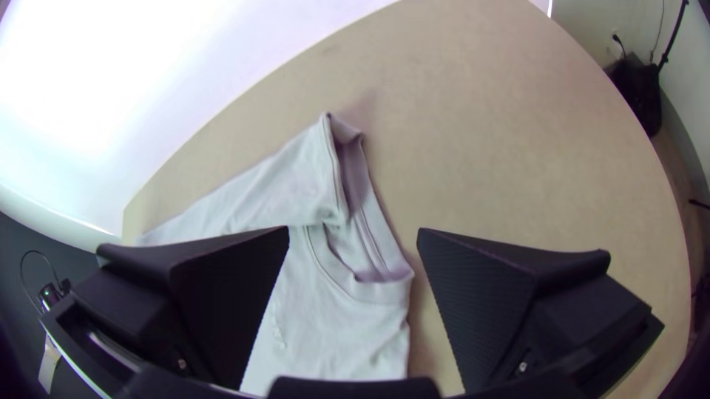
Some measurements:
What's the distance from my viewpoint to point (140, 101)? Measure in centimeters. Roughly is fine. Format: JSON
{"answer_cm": 37}
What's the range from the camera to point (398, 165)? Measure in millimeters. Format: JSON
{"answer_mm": 250}
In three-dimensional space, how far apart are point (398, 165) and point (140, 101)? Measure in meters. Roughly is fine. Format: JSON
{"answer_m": 0.52}
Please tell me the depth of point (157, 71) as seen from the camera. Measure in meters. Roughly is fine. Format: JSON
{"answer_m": 0.34}
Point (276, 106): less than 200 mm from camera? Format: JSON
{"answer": false}
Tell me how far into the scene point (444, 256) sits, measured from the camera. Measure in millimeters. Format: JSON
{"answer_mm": 86}
